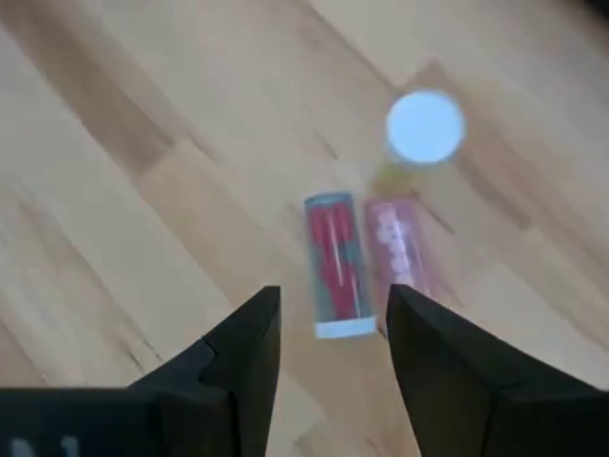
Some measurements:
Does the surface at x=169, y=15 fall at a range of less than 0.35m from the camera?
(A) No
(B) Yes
B
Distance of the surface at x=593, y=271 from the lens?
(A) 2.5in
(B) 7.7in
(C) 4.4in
B
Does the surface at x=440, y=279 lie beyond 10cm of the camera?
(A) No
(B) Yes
B
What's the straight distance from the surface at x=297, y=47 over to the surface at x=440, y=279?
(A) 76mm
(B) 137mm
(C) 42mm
B
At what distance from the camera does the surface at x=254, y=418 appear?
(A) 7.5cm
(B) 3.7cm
A
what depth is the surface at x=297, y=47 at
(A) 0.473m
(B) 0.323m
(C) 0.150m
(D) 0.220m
D
